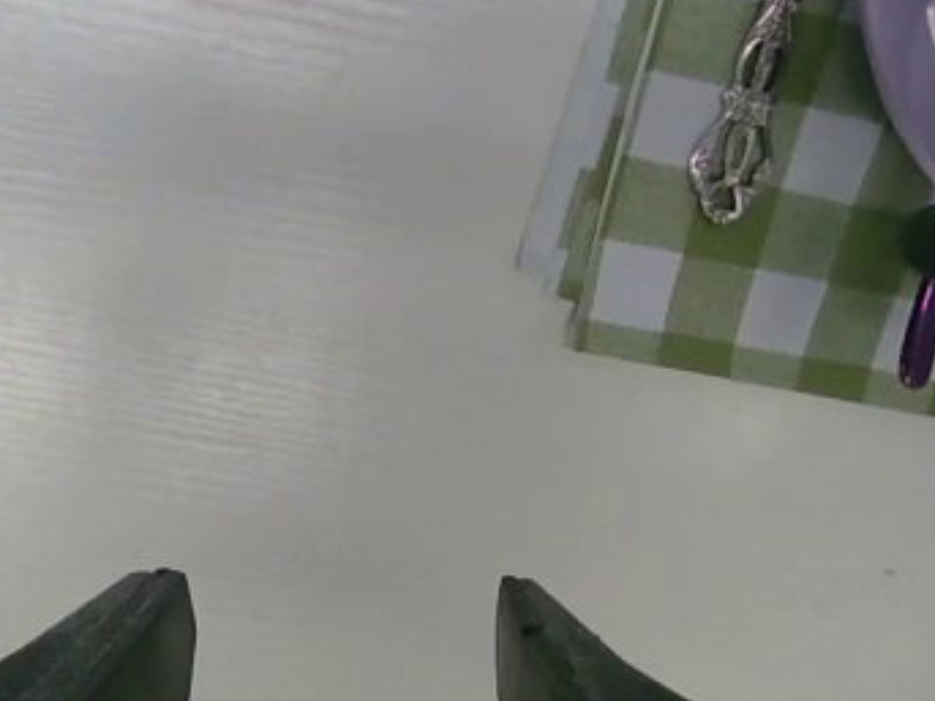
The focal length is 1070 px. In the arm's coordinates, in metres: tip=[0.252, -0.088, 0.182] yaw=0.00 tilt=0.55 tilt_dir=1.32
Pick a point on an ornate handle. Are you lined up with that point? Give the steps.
Ornate handle: at (770, 31)
Where the gripper would land: (273, 321)
Error right in the image: about 0.142 m
Error up in the image: about 0.081 m
Image right, in the arm's axes = (cos(yaw), sin(yaw)) = (cos(0.00), sin(0.00)) = (1.000, 0.000)
Image up, in the arm's axes = (-sin(yaw), cos(yaw)) = (0.000, 1.000)
Move = error right * image right + error up * image up = 0.142 * (1.000, 0.000) + 0.081 * (0.000, 1.000) = (0.142, 0.081) m
Goal = tip + move = (0.252, -0.088) + (0.142, 0.081) = (0.394, -0.007) m
Distance to move = sqrt(0.142^2 + 0.081^2) = 0.163 m
Lined up (within 0.02 m)? 0.163 >= 0.02, so no
